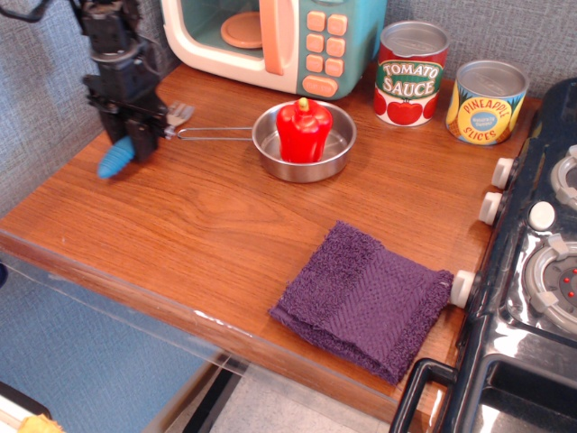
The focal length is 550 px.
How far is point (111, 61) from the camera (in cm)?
45.7
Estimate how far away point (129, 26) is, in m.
0.451
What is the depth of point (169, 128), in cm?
49.8
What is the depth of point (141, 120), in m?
0.498
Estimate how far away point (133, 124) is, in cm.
49.9
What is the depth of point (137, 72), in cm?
48.6
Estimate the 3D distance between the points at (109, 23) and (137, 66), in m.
0.049
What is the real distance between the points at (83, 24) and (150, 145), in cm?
12.5
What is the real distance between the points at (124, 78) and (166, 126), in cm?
5.4
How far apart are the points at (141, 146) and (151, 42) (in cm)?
9.5
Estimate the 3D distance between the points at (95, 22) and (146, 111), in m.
0.083
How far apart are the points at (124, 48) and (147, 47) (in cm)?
3.0
